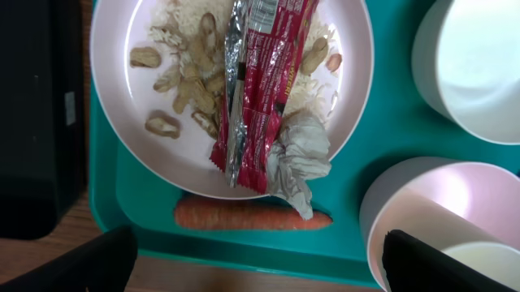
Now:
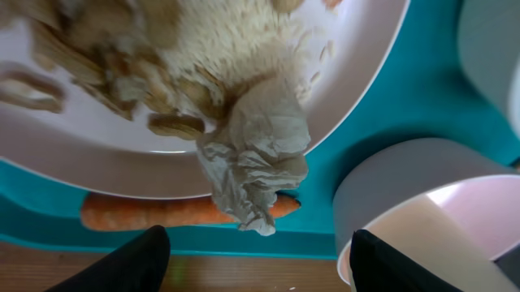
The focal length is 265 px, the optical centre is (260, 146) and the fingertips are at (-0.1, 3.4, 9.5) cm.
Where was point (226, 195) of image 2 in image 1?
[278, 181]
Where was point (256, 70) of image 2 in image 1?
[293, 109]
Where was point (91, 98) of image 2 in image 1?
[198, 127]
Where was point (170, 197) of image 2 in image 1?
[235, 197]
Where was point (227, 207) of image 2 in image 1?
[279, 189]
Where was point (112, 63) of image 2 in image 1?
[218, 102]
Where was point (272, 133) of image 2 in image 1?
[305, 135]
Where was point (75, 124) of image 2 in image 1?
[182, 147]
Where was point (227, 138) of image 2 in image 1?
[278, 143]
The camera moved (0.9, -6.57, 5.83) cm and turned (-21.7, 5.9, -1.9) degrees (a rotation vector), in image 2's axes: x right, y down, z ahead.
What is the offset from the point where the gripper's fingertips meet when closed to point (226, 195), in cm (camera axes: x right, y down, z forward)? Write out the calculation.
Match in image 1: (278, 181)
Lens distortion: small
Corrected for the turn = (278, 181) rotated by (21.7, -5.9, 1.9) degrees = (251, 79)
Disparity in y = 79 - 195 = -116 px
Pixels from centre = 79 - 146 = -67 px
Depth = (focal length * move down - pixels from centre * move ahead) / disparity = (265 * (-6.57) - (-67) * 5.83) / (-116) = (-1741.05 - (-390.61)) / (-116) = -1350.44 / (-116) = 11.6 cm
Right of the camera = (x - centre x) * depth / focal length = (226 - 260) * 11.6 / 265 = -1.5 cm
Down from the camera = (y - centre y) * depth / focal length = (195 - 146) * 11.6 / 265 = 2.1 cm
Offset = (right, down, depth) - fingertips = (-1.5, 2.1, 11.6) - (-0.1, 3.4, 9.5) = (-1.4, -1.3, 2.1) cm
Between the fingers? no
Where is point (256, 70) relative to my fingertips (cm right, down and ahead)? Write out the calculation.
Match in image 1: (293, 109)
Lens distortion: small
Corrected for the turn = (293, 109) rotated by (21.7, -5.9, 1.9) degrees = (271, -3)
Disparity in y = -3 - 70 = -73 px
Pixels from centre = -3 - 146 = -149 px
Depth = (focal length * move down - pixels from centre * move ahead) / disparity = (265 * (-6.57) - (-149) * 5.83) / (-73) = (-1741.05 - (-868.67)) / (-73) = -872.38 / (-73) = 12.0 cm
Right of the camera = (x - centre x) * depth / focal length = (256 - 260) * 12.0 / 265 = -0.2 cm
Down from the camera = (y - centre y) * depth / focal length = (70 - 146) * 12.0 / 265 = -3.4 cm
Offset = (right, down, depth) - fingertips = (-0.2, -3.4, 12.0) - (-0.1, 3.4, 9.5) = (-0.1, -6.8, 2.5) cm
Between the fingers? no
